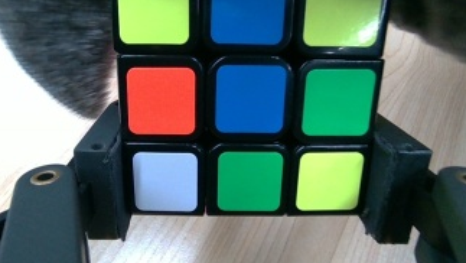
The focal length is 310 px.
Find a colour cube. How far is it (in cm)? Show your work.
Location: (248, 36)
Opposite edges: (119, 86), (378, 86)
Size in pixels = 378 − 119 = 259 px
Physical size ≈ 6.2 cm
Depth = focal length × physical size ÷ size in pixels = 310 × 6.2 ÷ 259 = 7.4 cm
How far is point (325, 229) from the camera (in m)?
0.14
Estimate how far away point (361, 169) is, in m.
0.08
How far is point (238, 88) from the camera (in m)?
0.07
